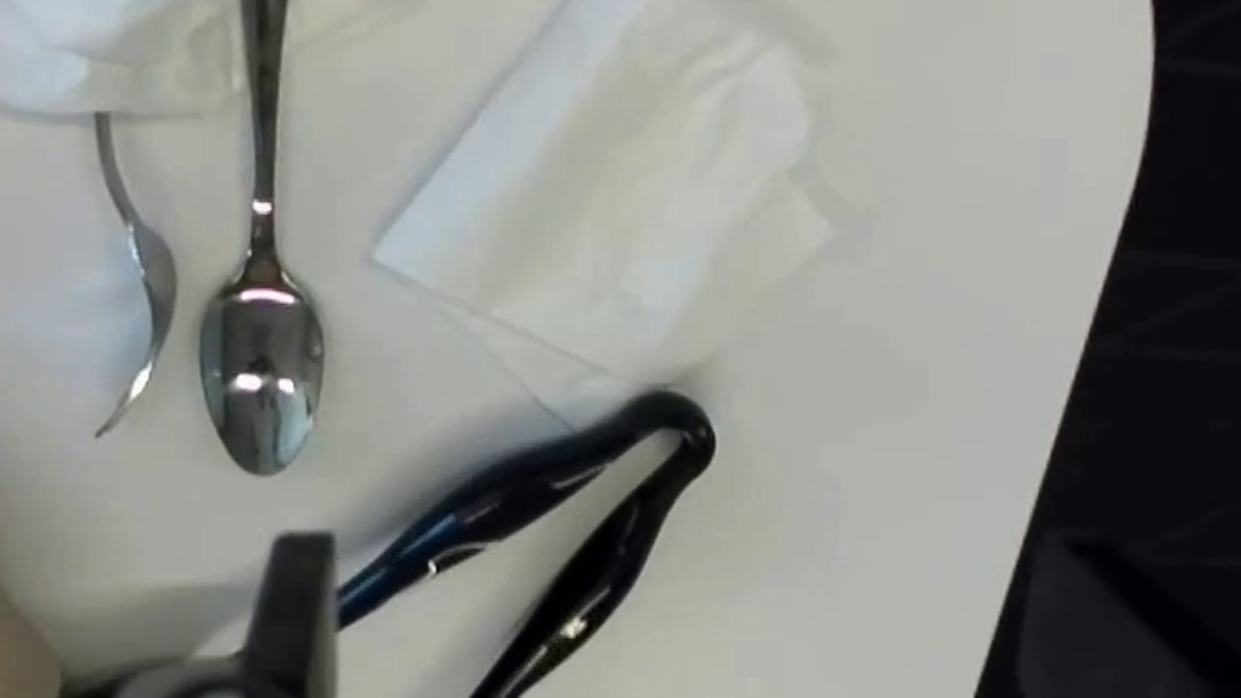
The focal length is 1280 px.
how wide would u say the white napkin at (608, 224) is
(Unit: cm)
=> 12.3 centimetres
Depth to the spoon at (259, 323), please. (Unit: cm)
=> 37.2 centimetres
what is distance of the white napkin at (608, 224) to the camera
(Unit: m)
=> 0.387 metres
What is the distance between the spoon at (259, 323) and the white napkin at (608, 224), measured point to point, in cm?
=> 10.9 centimetres
